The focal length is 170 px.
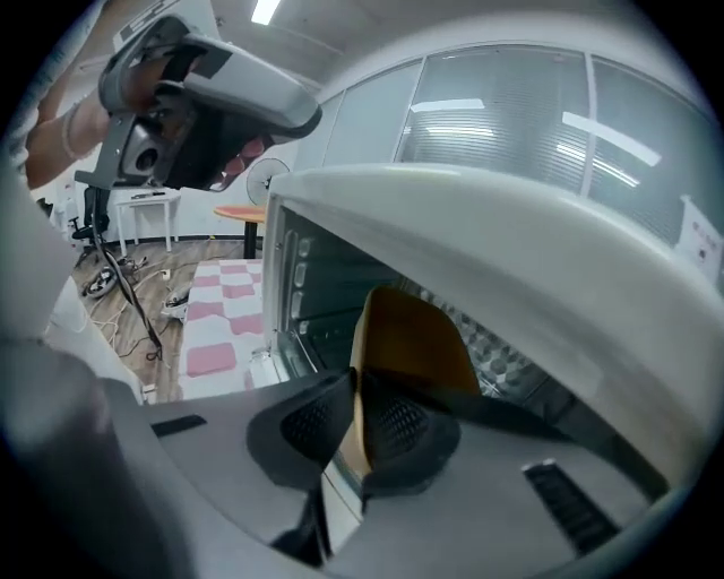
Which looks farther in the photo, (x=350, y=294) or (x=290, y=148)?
(x=290, y=148)

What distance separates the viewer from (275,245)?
0.170 meters

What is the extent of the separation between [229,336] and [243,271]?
0.904ft

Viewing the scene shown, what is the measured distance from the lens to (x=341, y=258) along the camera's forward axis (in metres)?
0.226

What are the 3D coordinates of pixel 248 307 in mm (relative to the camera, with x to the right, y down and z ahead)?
(-256, 51, 338)

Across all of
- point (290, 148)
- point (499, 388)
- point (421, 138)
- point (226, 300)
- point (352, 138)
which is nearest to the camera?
point (499, 388)

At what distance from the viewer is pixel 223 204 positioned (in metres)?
1.974

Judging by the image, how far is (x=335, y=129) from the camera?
1.443m

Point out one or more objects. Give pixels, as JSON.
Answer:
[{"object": "open microwave", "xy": [488, 243]}]

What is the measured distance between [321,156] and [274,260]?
210.8 cm

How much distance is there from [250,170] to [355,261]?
287.2cm

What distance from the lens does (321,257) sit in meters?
0.209

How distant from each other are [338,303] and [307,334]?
69mm

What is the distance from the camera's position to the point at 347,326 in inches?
11.32

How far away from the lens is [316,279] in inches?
8.60

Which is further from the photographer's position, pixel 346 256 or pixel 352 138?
pixel 352 138

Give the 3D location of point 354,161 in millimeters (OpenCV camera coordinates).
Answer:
(-69, -1057, 1272)

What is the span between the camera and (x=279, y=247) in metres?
0.173
